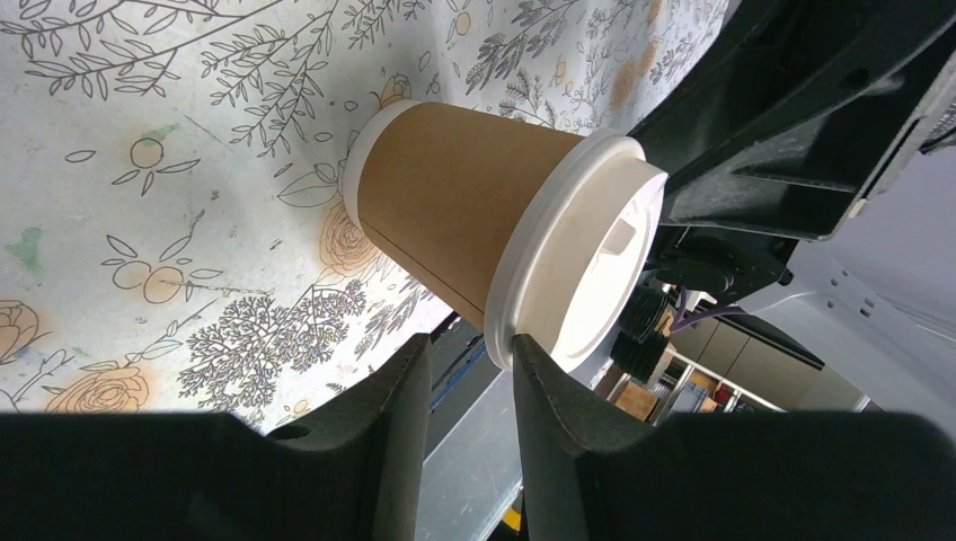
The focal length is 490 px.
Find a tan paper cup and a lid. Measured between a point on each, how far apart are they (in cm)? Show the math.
Tan paper cup: at (506, 205), depth ≈ 14.0 cm
Lid: at (578, 242), depth ≈ 13.2 cm
Gap across the image ≈ 2.2 cm
Depth gap = 14.0 − 13.2 = 0.8 cm
Straight-line distance = √(gap across the image² + depth gap²) = √(2.2² + 0.8²) = 2.3 cm
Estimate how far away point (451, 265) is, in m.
0.15
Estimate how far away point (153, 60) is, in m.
0.12
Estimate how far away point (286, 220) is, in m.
0.18
